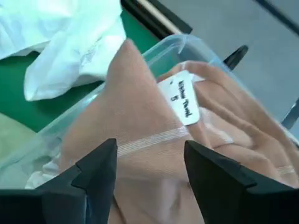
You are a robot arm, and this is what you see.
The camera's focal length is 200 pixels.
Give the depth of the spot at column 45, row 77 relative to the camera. roughly 26.8 centimeters
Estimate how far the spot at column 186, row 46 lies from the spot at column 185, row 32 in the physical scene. roughly 3.8 centimeters
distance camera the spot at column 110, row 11 roughly 32.4 centimeters
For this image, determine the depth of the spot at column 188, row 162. roughly 10.1 centimeters
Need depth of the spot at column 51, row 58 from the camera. roughly 28.1 centimeters
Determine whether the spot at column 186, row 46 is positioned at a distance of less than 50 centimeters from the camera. yes
